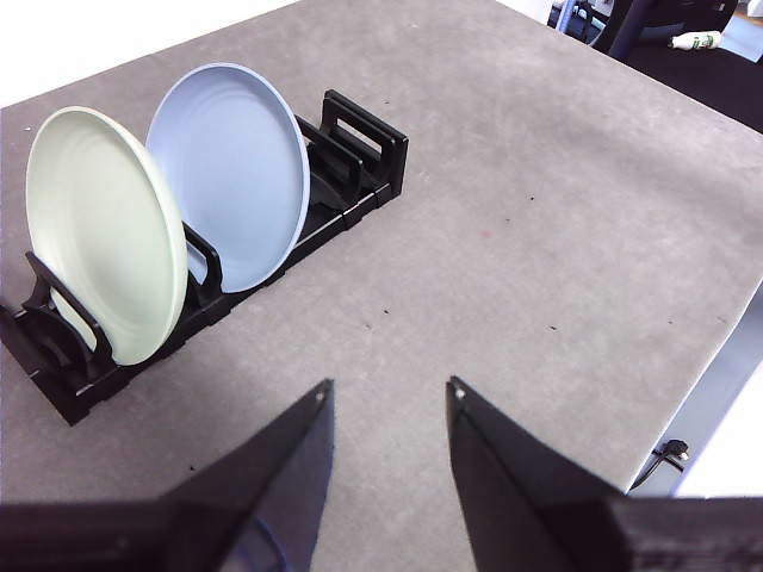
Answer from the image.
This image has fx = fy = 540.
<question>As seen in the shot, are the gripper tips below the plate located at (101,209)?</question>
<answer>Yes.</answer>
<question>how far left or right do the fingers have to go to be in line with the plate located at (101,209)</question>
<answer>9.2in left or so.</answer>
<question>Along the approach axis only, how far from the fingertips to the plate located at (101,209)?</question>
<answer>12.6in ahead.</answer>
